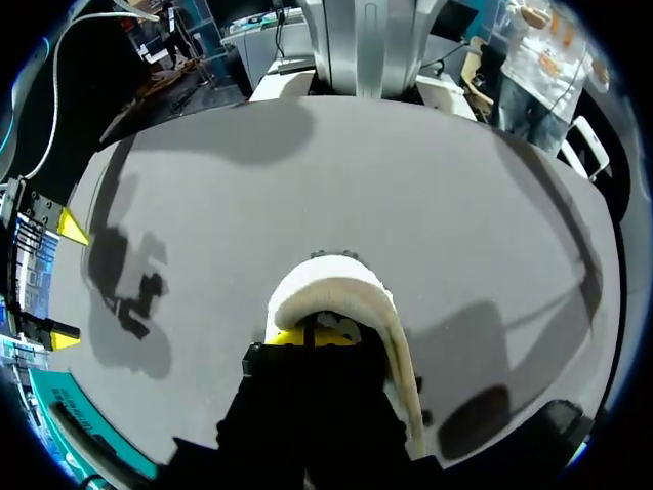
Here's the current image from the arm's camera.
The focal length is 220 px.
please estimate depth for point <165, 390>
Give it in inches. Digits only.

6.2

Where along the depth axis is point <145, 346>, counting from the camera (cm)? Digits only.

17.4

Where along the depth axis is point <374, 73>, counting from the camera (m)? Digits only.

0.440

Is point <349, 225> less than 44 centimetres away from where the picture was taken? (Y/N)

Y.

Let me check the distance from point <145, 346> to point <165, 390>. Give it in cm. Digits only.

6.0

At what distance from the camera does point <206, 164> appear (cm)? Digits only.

24.9

